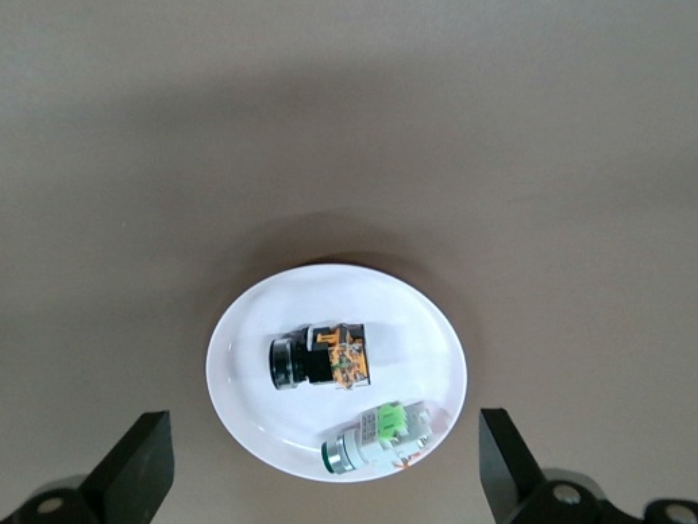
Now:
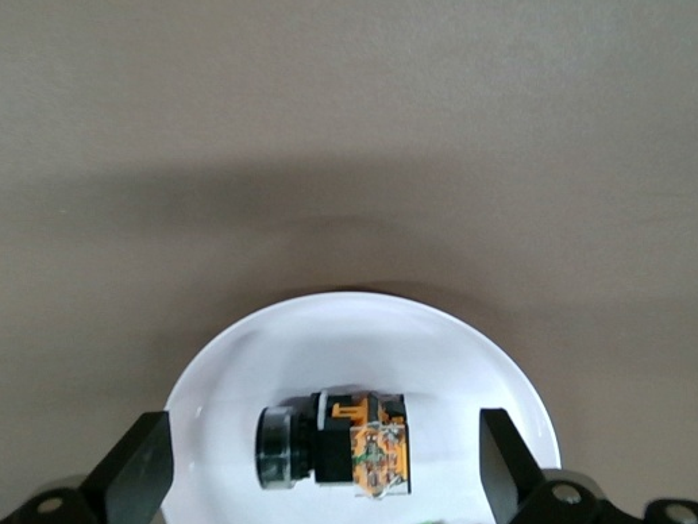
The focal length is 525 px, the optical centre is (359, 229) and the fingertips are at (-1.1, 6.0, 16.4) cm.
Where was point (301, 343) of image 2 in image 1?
[293, 296]
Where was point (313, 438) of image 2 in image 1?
[305, 356]
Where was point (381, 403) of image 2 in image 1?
[348, 330]
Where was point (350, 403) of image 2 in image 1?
[328, 332]
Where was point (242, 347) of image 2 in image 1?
[254, 303]
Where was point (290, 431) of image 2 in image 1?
[291, 353]
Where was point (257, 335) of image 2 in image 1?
[263, 294]
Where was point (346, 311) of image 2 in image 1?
[321, 274]
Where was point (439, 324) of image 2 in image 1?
[383, 279]
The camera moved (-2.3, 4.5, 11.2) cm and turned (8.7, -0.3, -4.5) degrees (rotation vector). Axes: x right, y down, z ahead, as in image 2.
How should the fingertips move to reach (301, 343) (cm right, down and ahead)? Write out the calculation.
Match in image 1: (293, 296)
Lens distortion: small
With the camera's turn undone = (293, 296) rotated by (-8.7, 0.3, 4.5) degrees = (285, 374)
Disparity in y = 374 - 343 = 31 px
Pixels from centre = 374 - 229 = 145 px
Depth = (focal length · move down - pixels from centre · move ahead) / disparity = (525 · 4.5 - 145 · 11.2) / 31 = (2362.5 - 1624) / 31 = 738.5 / 31 = 23.8 cm
Right of the camera = (x - centre x) · depth / focal length = (301 - 359) · 23.8 / 525 = -2.6 cm
Down from the camera = (y - centre y) · depth / focal length = (343 - 229) · 23.8 / 525 = 5.2 cm
Offset = (right, down, depth) - fingertips = (-2.6, 5.2, 23.8) - (-1.1, 6.0, 16.4) = (-1.5, -0.8, 7.4) cm
Is that point where the fingertips would close? no
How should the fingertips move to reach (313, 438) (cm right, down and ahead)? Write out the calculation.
Match in image 1: (305, 356)
Lens distortion: small
With the camera's turn undone = (305, 356) rotated by (-8.7, 0.3, 4.5) degrees = (292, 439)
Disparity in x = 292 - 313 = -21 px
Pixels from centre = 292 - 359 = -67 px
Depth = (focal length · move right - pixels from centre · move ahead) / disparity = (525 · (-2.3) - (-67) · 11.2) / (-21) = (-1207.5 - (-750.4)) / (-21) = -457.1 / (-21) = 21.8 cm
Right of the camera = (x - centre x) · depth / focal length = (313 - 359) · 21.8 / 525 = -1.9 cm
Down from the camera = (y - centre y) · depth / focal length = (438 - 229) · 21.8 / 525 = 8.7 cm
Offset = (right, down, depth) - fingertips = (-1.9, 8.7, 21.8) - (-1.1, 6.0, 16.4) = (-0.8, 2.7, 5.4) cm
Is that point where the fingertips would close? no
